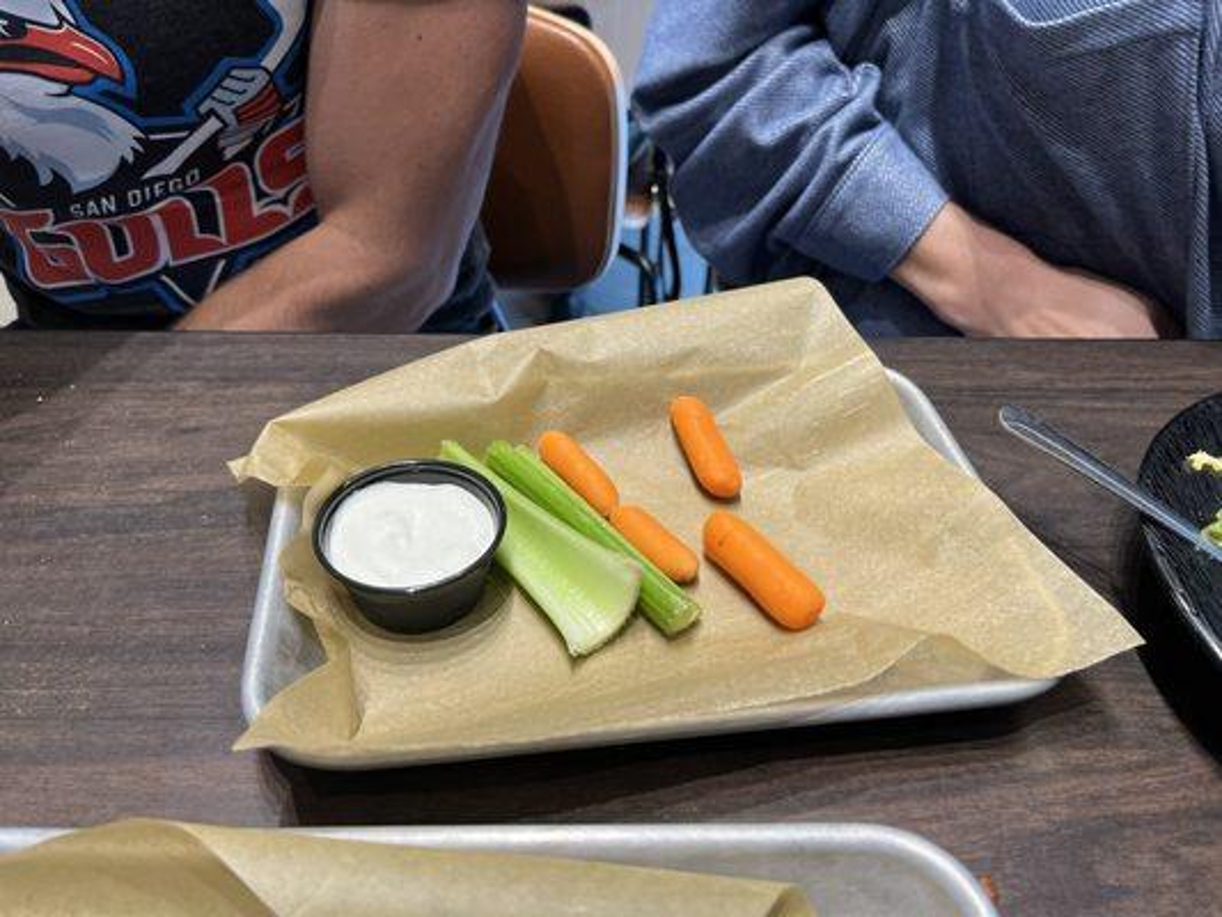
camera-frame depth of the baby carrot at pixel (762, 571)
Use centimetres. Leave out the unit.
53.5
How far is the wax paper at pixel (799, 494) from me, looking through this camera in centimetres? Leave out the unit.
58.0
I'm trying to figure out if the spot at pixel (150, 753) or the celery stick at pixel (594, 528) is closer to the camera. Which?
spot at pixel (150, 753)
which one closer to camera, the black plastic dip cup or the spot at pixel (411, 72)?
black plastic dip cup
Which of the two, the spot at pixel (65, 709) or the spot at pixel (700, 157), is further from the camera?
spot at pixel (700, 157)
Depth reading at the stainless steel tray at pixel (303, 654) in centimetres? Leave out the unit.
51.5
